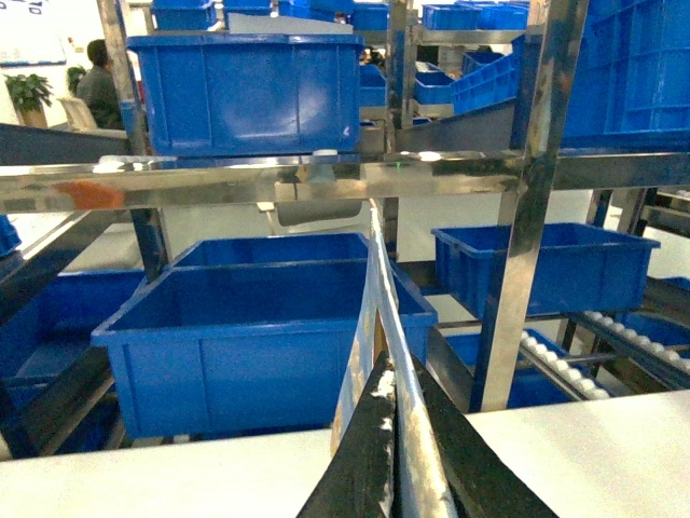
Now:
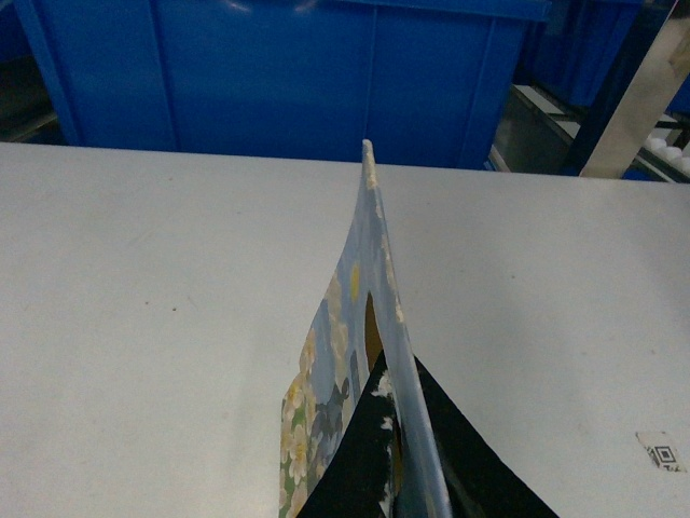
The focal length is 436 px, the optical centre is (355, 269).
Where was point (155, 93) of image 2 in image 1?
[195, 385]
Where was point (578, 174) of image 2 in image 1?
[480, 409]
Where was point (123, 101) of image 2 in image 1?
[172, 392]
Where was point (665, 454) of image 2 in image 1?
out of view
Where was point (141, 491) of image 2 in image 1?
out of view
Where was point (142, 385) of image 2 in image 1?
out of view
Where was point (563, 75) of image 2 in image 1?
[468, 295]
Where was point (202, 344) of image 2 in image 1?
out of view
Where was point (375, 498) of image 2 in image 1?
on the gripper
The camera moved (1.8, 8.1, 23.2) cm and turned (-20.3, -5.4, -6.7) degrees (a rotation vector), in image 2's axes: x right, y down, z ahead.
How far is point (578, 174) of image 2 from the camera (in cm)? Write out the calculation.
Same point in image 1: (480, 409)
Lens distortion: small
Corrected for the turn = (480, 409) rotated by (20.3, 5.4, 6.7) degrees = (510, 267)
Shift in y = 267 - 174 = 93 px
Pixels from centre = 267 - 269 = -2 px
Depth = (focal length * move down - pixels from centre * move ahead) / shift = (436 * 8.1 - (-2) * 23.2) / 93 = (3531.6 - (-46.4)) / 93 = 3578 / 93 = 38.5 cm
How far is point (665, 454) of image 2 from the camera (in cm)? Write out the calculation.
Same point in image 1: out of view, so can't triangulate
Depth: about 22.2 cm
